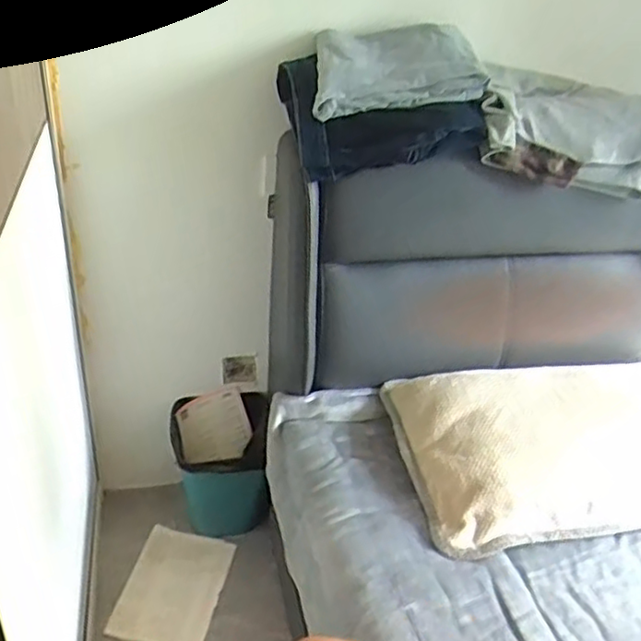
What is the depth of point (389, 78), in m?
1.177
